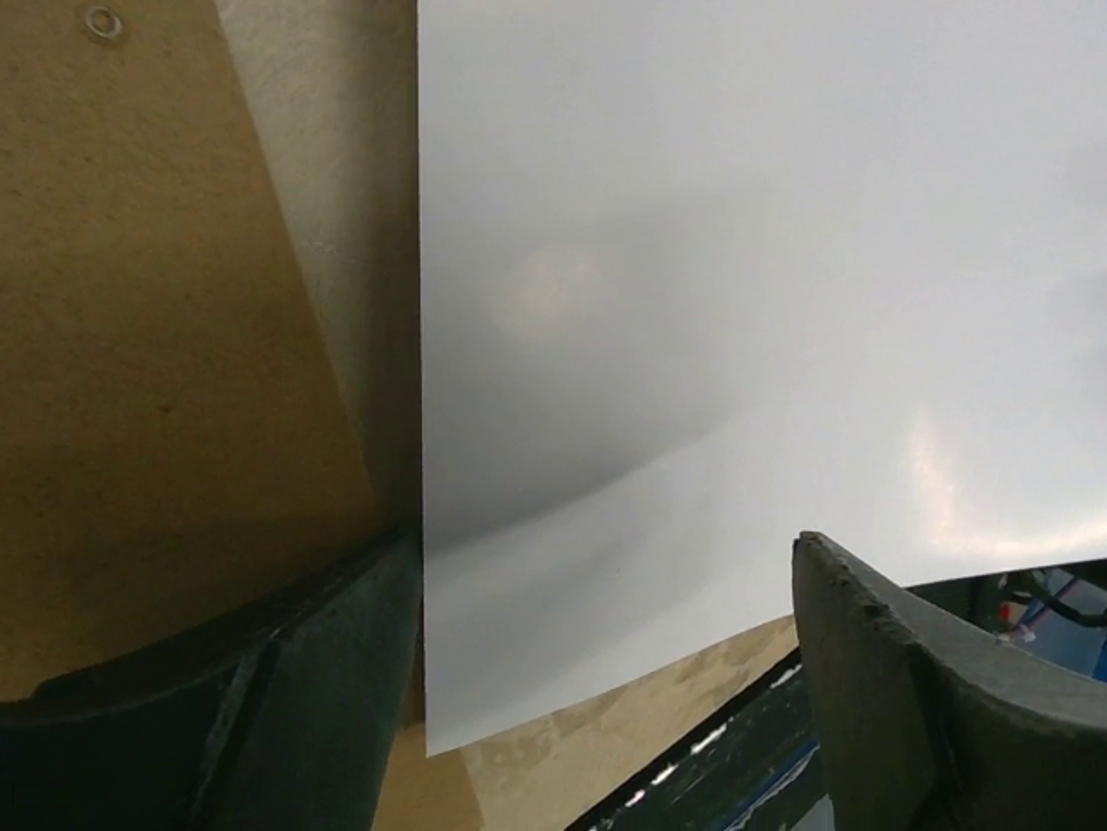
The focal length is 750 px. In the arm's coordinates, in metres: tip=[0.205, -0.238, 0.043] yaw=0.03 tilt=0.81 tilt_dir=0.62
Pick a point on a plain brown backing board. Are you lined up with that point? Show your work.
Plain brown backing board: at (135, 480)
Spot straight below the gripper: (544, 499)
Offset right in the picture ~ -0.070 m
Offset up in the picture ~ 0.029 m
Picture right, in the arm's axes = (cos(yaw), sin(yaw)) = (cos(0.03), sin(0.03)) = (1.000, 0.030)
Picture up, in the arm's axes = (-sin(yaw), cos(yaw)) = (-0.030, 1.000)
Move = offset right * picture right + offset up * picture up = -0.070 * (1.000, 0.030) + 0.029 * (-0.030, 1.000) = (-0.071, 0.027) m
Goal = tip + move = (0.205, -0.238) + (-0.071, 0.027) = (0.134, -0.211) m
Distance to move = sqrt((-0.071)**2 + 0.027**2) = 0.076 m
Lined up (within 0.02 m)? 0.076 >= 0.02, so no
